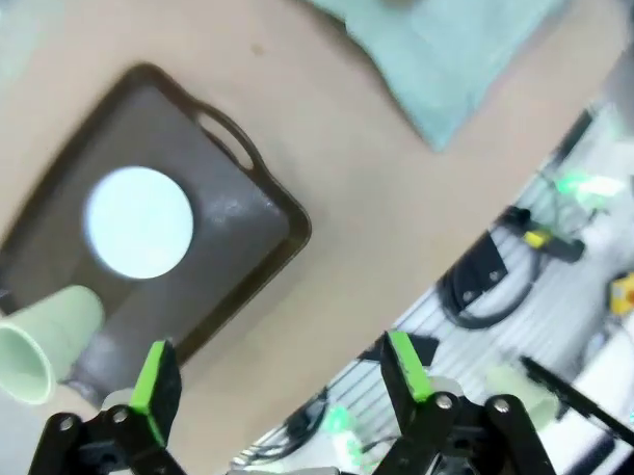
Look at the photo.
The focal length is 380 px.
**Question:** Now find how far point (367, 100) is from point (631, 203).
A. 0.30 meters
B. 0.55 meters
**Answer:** B

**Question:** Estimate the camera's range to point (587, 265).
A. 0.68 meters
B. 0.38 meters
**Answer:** A

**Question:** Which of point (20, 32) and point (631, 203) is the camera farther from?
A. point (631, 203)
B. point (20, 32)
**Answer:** A

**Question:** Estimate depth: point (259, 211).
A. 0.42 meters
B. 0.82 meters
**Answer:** A

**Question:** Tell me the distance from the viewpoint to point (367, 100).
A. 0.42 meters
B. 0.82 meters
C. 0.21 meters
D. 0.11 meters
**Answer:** A

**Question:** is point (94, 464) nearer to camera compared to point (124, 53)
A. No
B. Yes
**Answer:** B

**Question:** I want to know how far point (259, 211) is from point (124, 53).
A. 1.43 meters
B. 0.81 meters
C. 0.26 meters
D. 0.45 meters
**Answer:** C

